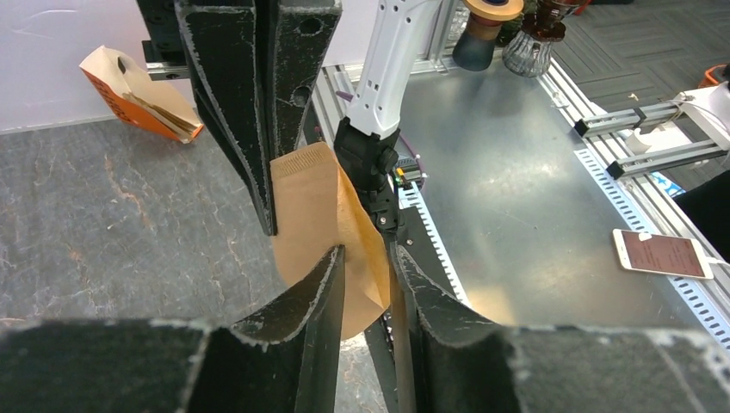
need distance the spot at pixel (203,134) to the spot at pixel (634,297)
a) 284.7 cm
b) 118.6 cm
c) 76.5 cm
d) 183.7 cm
c) 76.5 cm
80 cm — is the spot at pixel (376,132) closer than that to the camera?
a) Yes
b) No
a) Yes
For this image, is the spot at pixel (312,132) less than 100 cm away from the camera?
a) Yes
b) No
a) Yes
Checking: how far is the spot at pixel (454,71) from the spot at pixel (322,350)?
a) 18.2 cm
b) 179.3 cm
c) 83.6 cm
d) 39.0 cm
c) 83.6 cm
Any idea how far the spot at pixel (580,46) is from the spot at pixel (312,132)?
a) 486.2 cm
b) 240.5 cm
b) 240.5 cm
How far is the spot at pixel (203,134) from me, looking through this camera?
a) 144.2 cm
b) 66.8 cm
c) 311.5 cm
b) 66.8 cm
